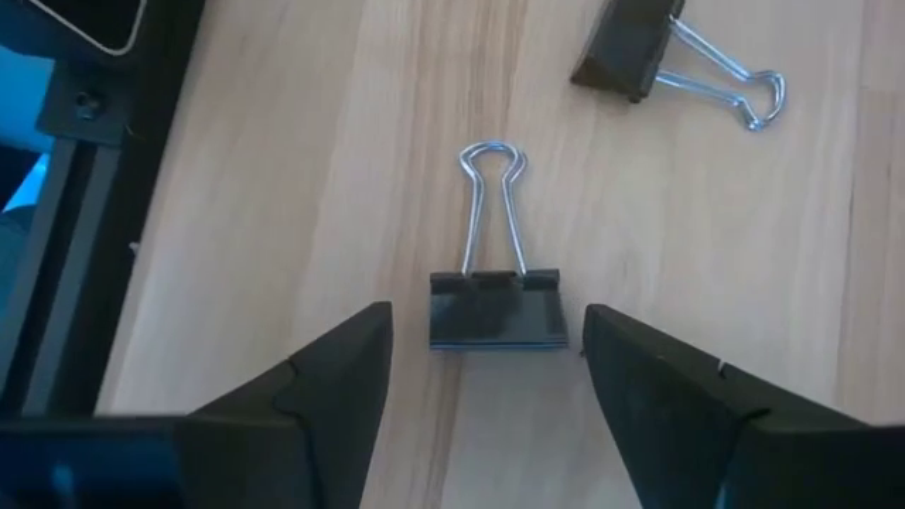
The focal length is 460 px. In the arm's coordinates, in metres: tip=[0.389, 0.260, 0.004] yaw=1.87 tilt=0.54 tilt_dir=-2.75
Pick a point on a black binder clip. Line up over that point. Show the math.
Black binder clip: at (498, 310)
Going straight down, the gripper lands at: (495, 330)
Error right in the picture ≈ 0.001 m
Error up in the picture ≈ 0.005 m
Picture right, in the arm's axes = (cos(yaw), sin(yaw)) = (cos(1.87), sin(1.87)) = (-0.295, 0.956)
Picture up, in the arm's axes = (-sin(yaw), cos(yaw)) = (-0.956, -0.295)
Move = error right * picture right + error up * picture up = 0.001 * (-0.295, 0.956) + 0.005 * (-0.956, -0.295) = (-0.005, -0.001) m
Target = tip + move = (0.389, 0.260) + (-0.005, -0.001) = (0.384, 0.259) m
Distance to move = sqrt((-0.005)^2 + (-0.001)^2) = 0.005 m
Lined up before the move (within 0.02 m)? 0.005 < 0.02, so yes
